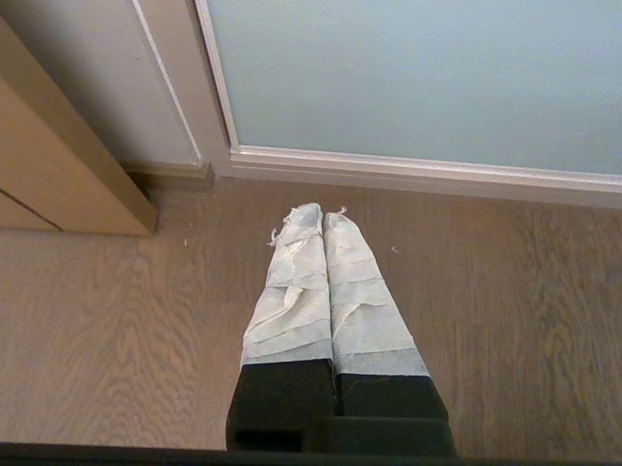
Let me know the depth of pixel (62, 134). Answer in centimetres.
I'd say 40.4 centimetres.
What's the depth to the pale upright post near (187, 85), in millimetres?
Maybe 516 millimetres.
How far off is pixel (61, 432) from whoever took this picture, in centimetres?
I'd estimate 61.5 centimetres.
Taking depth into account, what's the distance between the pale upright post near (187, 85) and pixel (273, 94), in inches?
Approximately 4.4 inches.
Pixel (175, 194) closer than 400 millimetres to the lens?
Nope.
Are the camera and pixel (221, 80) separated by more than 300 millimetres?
Yep.
